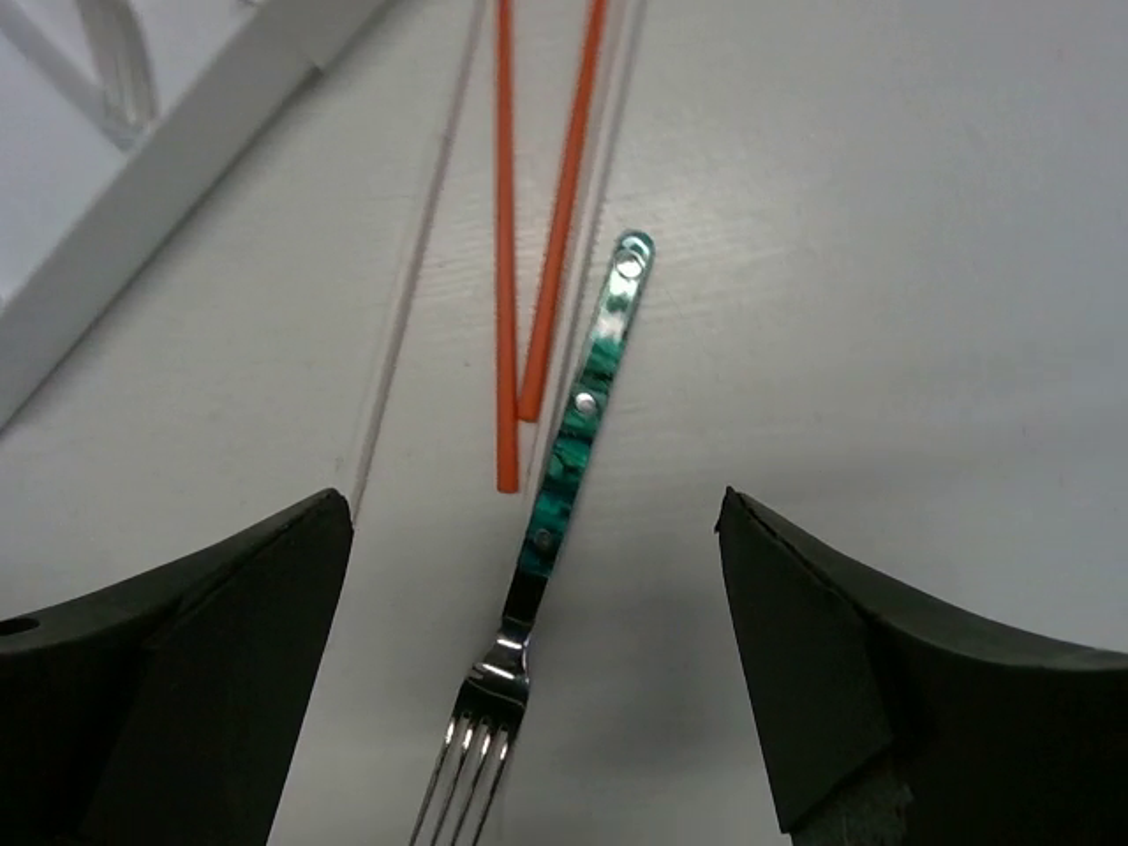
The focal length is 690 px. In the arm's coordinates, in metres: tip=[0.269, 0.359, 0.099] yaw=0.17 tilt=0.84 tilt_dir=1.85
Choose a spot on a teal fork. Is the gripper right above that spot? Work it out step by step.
Teal fork: at (561, 462)
Going straight down, the gripper lands at: (574, 472)
Gap right in the picture ~ -0.004 m
Gap up in the picture ~ 0.004 m
Picture right, in the arm's axes = (cos(yaw), sin(yaw)) = (cos(0.17), sin(0.17)) = (0.986, 0.169)
Picture up, in the arm's axes = (-sin(yaw), cos(yaw)) = (-0.169, 0.986)
Move = gap right * picture right + gap up * picture up = -0.004 * (0.986, 0.169) + 0.004 * (-0.169, 0.986) = (-0.005, 0.003) m
Target = tip + move = (0.269, 0.359) + (-0.005, 0.003) = (0.264, 0.362) m
Length of the move = sqrt((-0.005)**2 + 0.003**2) = 0.006 m
Lined up (within 0.02 m)? 0.006 < 0.02, so yes
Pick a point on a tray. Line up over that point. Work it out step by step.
Tray: at (159, 194)
Going straight down, the gripper lands at: (574, 472)
Gap right in the picture ~ -0.134 m
Gap up in the picture ~ 0.090 m
Picture right, in the arm's axes = (cos(yaw), sin(yaw)) = (cos(0.17), sin(0.17)) = (0.986, 0.169)
Picture up, in the arm's axes = (-sin(yaw), cos(yaw)) = (-0.169, 0.986)
Move = gap right * picture right + gap up * picture up = -0.134 * (0.986, 0.169) + 0.090 * (-0.169, 0.986) = (-0.147, 0.066) m
Target = tip + move = (0.269, 0.359) + (-0.147, 0.066) = (0.122, 0.425) m
Length of the move = sqrt((-0.147)**2 + 0.066**2) = 0.161 m
Lined up already (within 0.02 m)? 0.161 >= 0.02, so no
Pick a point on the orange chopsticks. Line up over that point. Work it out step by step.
Orange chopsticks: at (508, 265)
Going straight down, the gripper lands at: (574, 472)
Gap right in the picture ~ -0.023 m
Gap up in the picture ~ 0.069 m
Picture right, in the arm's axes = (cos(yaw), sin(yaw)) = (cos(0.17), sin(0.17)) = (0.986, 0.169)
Picture up, in the arm's axes = (-sin(yaw), cos(yaw)) = (-0.169, 0.986)
Move = gap right * picture right + gap up * picture up = -0.023 * (0.986, 0.169) + 0.069 * (-0.169, 0.986) = (-0.034, 0.064) m
Target = tip + move = (0.269, 0.359) + (-0.034, 0.064) = (0.235, 0.423) m
Length of the move = sqrt((-0.034)**2 + 0.064**2) = 0.072 m
Lined up already (within 0.02 m)? 0.072 >= 0.02, so no
